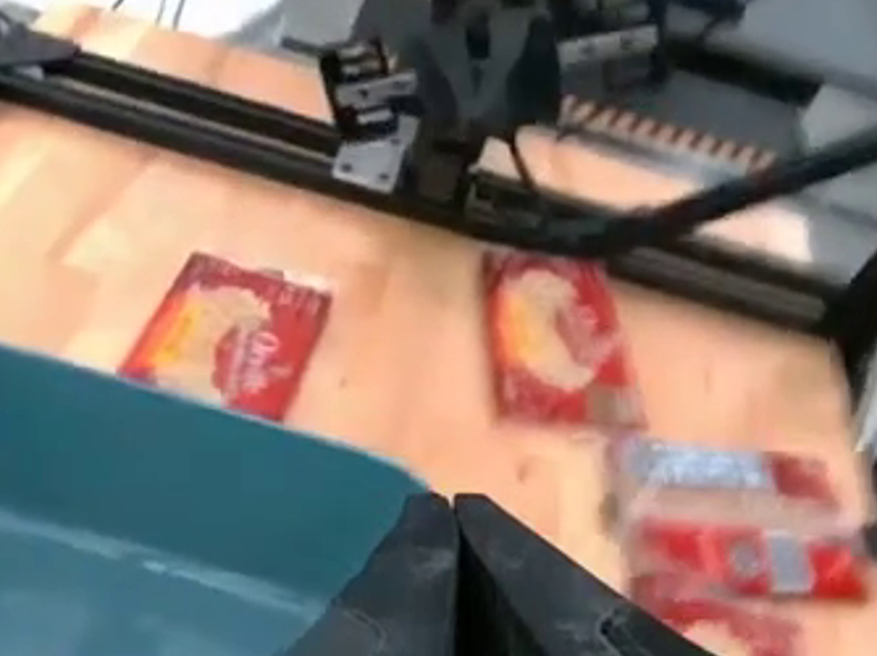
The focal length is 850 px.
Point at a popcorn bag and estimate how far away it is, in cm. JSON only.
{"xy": [224, 347], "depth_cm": 56.0}
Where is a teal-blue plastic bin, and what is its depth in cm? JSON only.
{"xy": [80, 549], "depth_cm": 45.3}
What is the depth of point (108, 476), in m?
0.438
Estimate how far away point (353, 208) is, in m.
0.687
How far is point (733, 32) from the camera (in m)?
0.902
